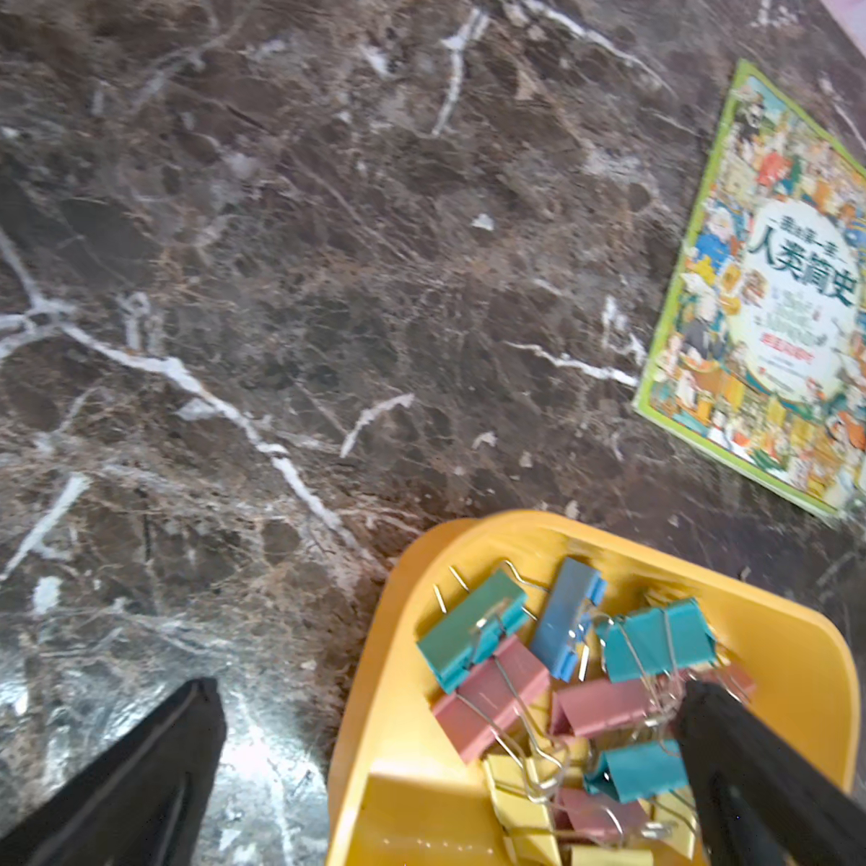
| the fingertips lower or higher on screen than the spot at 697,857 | higher |
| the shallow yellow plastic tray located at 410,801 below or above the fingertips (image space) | below |
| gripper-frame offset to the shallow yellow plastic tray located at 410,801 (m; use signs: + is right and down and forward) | (-0.017, 0.146, 0.060) |
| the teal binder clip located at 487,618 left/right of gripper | right |
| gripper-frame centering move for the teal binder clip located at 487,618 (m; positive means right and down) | (0.017, 0.079) |
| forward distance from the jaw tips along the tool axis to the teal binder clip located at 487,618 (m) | 0.096 |
